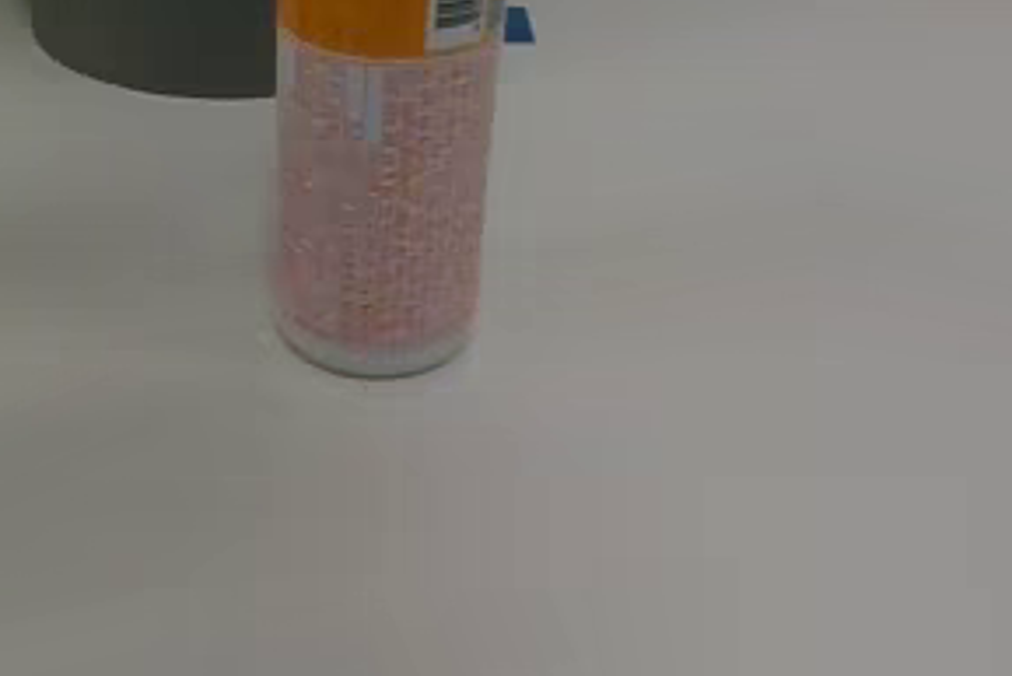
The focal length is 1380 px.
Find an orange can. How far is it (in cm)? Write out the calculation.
Position in the image: (393, 78)
Edges: (276, 77), (493, 79)
Size in the image = √((493 - 276)² + (79 - 77)²) = 217 px
Real size ≈ 4.9 cm
Distance = focal length × real size / size in the image = 1380 × 4.9 / 217 = 31.2 cm
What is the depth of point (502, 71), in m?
0.503
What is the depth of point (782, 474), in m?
0.323
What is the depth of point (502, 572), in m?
0.295
